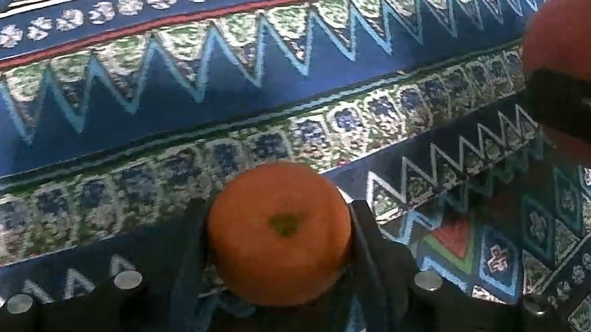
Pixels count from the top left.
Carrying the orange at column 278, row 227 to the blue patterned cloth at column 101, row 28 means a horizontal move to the left in the frame.
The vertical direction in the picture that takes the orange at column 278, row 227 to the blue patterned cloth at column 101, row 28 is up.
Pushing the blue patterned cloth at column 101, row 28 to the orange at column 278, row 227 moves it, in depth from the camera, closer
